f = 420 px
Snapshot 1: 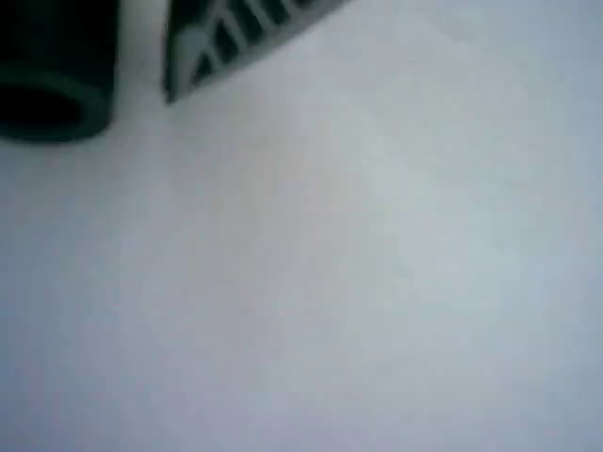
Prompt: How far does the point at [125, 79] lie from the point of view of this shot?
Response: Maybe 12.0 cm.

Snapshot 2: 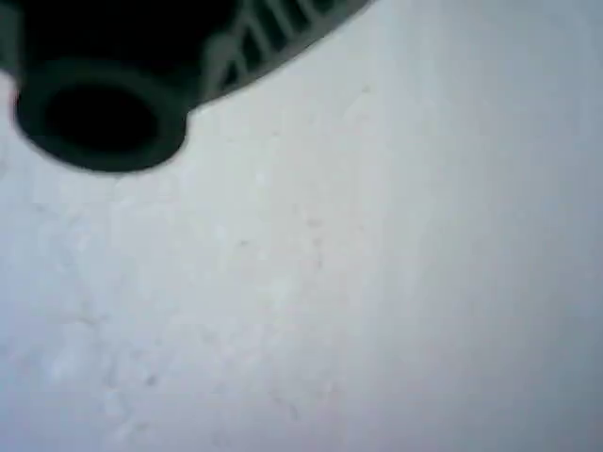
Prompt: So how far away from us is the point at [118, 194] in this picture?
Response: About 24.5 cm from the camera.

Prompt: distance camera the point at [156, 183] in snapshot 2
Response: 24.4 cm from the camera.

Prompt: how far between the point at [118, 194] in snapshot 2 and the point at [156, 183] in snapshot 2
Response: About 2.4 cm apart.

